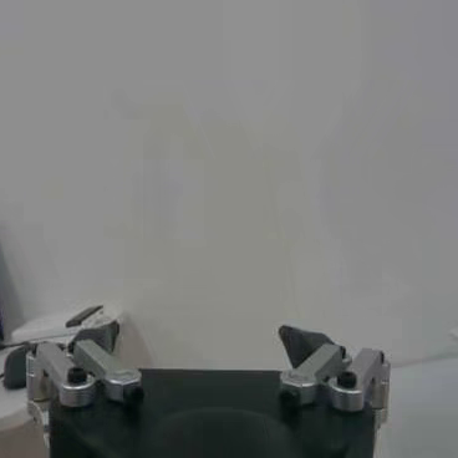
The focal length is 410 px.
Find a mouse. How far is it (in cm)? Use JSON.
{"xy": [15, 360], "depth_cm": 55.3}
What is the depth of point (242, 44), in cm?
69.6
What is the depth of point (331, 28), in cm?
66.2
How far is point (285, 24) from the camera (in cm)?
67.7
